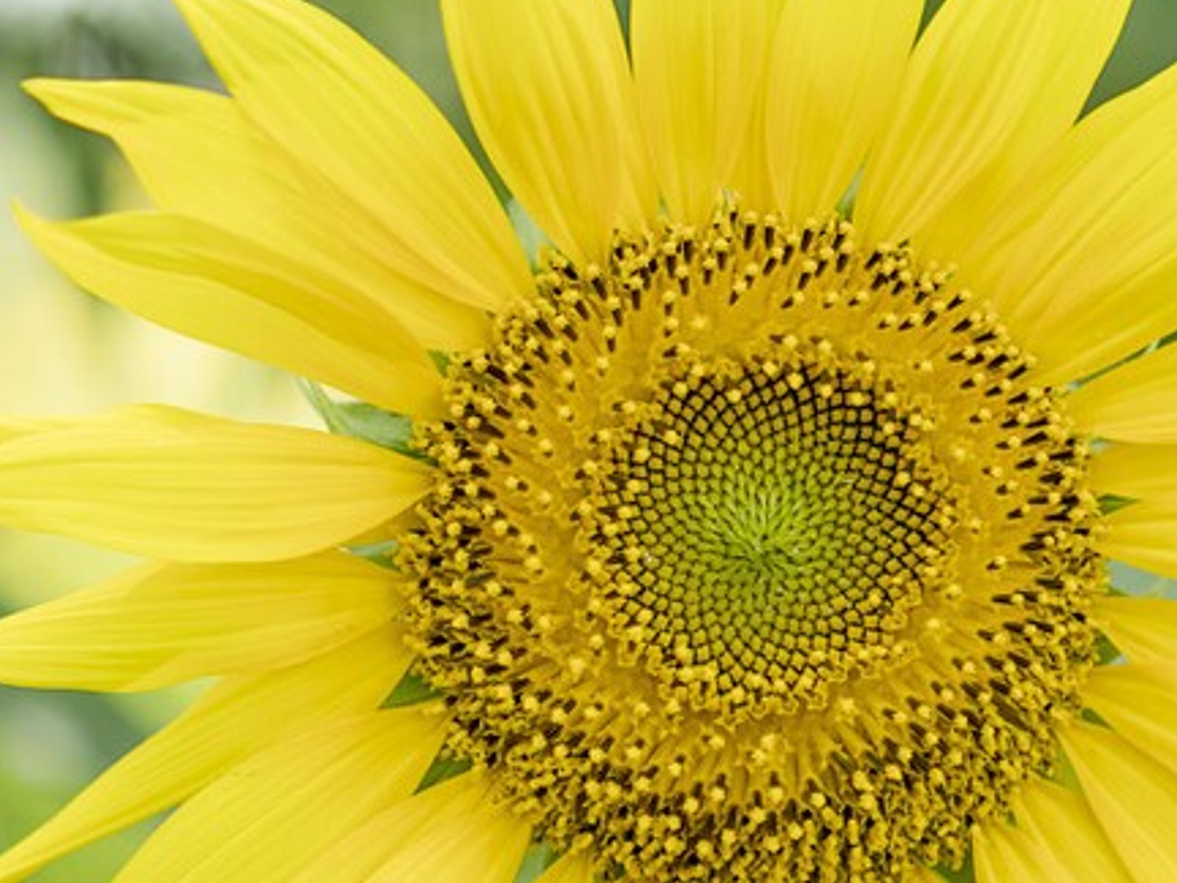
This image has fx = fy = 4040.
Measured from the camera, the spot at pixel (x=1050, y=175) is fourteen inches away.
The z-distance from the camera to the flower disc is fourteen inches.
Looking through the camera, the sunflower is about fifteen inches away.
